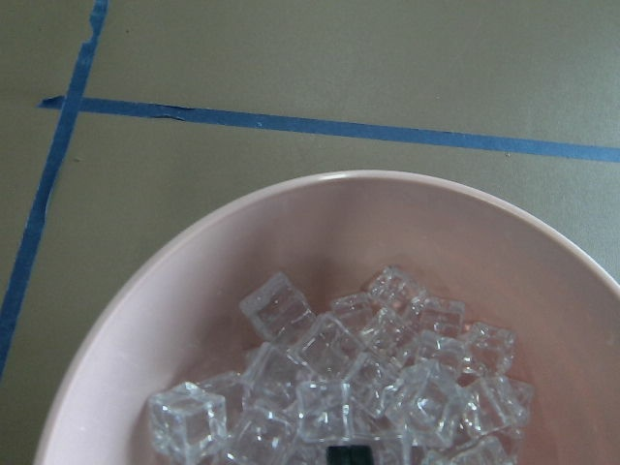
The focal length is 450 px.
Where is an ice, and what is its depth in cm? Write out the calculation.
Location: (281, 315)
Opposite edges: (259, 287), (299, 337)
Span in pixels = sqrt((299 - 259)^2 + (337 - 287)^2) = 64 px
True span ≈ 2.8 cm
Depth = focal length * true span / span in pixels = 450 * 2.8 / 64 = 19.7 cm
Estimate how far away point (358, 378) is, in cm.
18.6
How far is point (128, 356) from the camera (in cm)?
15.3
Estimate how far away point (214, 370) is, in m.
0.196
